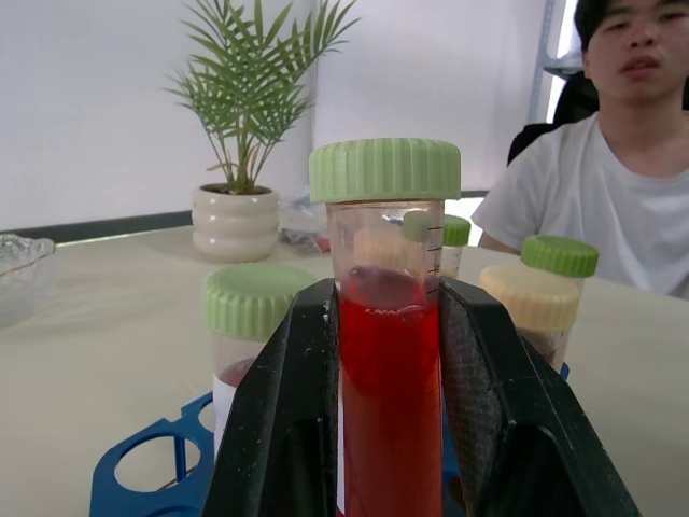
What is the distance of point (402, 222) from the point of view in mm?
86

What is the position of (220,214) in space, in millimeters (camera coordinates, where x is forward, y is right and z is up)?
(471, -136, 49)

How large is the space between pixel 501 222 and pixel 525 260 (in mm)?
758

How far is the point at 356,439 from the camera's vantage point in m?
0.096

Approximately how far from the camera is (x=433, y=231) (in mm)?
89

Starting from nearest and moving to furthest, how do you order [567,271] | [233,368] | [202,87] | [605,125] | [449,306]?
[449,306] < [233,368] < [567,271] < [202,87] < [605,125]

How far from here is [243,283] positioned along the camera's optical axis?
12.6cm

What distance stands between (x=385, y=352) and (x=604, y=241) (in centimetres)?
86.3

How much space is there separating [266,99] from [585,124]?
68.1 cm

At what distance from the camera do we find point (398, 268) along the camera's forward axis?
0.288ft

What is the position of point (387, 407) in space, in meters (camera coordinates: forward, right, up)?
(0.092, 0.009, -0.032)

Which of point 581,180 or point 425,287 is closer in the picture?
point 425,287

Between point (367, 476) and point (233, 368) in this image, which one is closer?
point (367, 476)

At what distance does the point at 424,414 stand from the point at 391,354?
1.6 cm

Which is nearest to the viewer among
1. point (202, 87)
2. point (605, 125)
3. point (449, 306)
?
point (449, 306)

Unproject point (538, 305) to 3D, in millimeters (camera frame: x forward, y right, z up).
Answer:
(146, 67, -16)

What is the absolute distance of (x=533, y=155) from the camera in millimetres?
888

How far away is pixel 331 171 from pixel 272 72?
1.353ft

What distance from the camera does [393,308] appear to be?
0.089 meters

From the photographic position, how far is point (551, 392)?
61 mm

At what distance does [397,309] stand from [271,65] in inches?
16.74

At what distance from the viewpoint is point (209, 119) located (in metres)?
0.452
